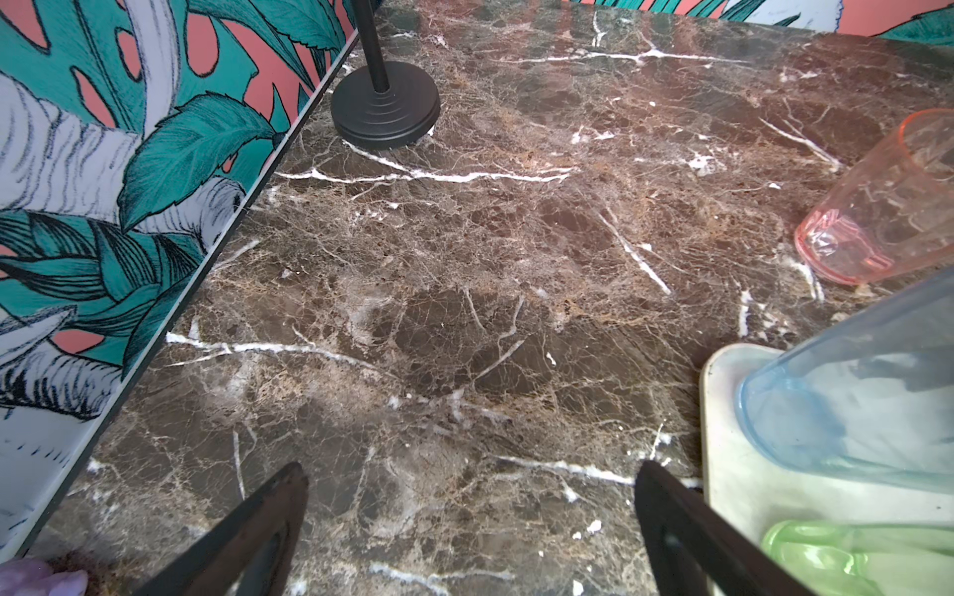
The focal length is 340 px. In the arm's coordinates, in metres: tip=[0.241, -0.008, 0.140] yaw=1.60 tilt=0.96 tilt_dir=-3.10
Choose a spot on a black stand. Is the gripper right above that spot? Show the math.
Black stand: at (385, 102)
Spot straight below the gripper: (465, 481)
Offset right in the image: about -0.079 m
Offset up in the image: about 0.313 m
Image right, in the arm's axes = (cos(yaw), sin(yaw)) = (cos(1.60), sin(1.60)) = (-0.029, 1.000)
Image up, in the arm's axes = (-sin(yaw), cos(yaw)) = (-1.000, -0.029)
Move = offset right * image right + offset up * image up = -0.079 * (-0.029, 1.000) + 0.313 * (-1.000, -0.029) = (-0.311, -0.088) m
Goal = tip + move = (0.241, -0.008) + (-0.311, -0.088) = (-0.070, -0.096) m
Distance to move = sqrt((-0.311)^2 + (-0.088)^2) = 0.323 m
Lined up (within 0.02 m)? 0.323 >= 0.02, so no
